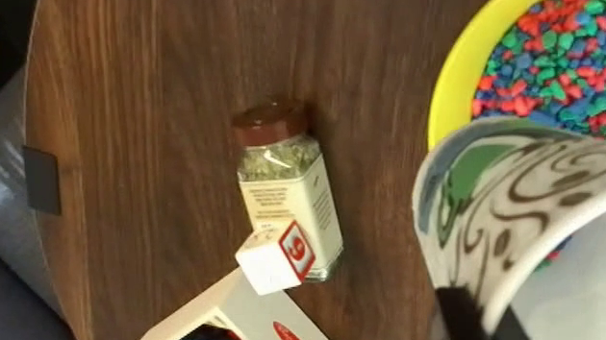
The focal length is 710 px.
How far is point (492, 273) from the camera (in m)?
0.158
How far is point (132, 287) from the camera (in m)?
0.553
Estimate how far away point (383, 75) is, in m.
0.403
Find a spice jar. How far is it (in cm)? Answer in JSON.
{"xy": [281, 167], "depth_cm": 40.5}
